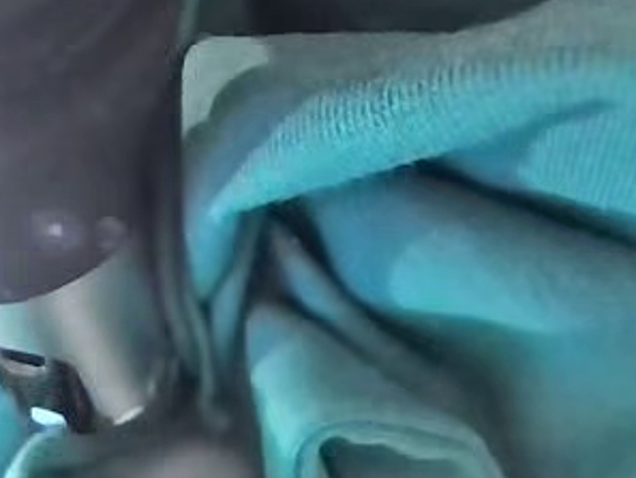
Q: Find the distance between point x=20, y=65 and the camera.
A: Its depth is about 4.5 cm.
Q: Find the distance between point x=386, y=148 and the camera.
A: Its depth is about 6.2 cm.
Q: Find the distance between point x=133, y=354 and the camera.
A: Its depth is about 7.1 cm.
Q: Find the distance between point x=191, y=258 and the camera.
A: Its depth is about 6.9 cm.
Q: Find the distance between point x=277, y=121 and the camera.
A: Its depth is about 6.2 cm.
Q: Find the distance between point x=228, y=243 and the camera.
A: Its depth is about 7.0 cm.
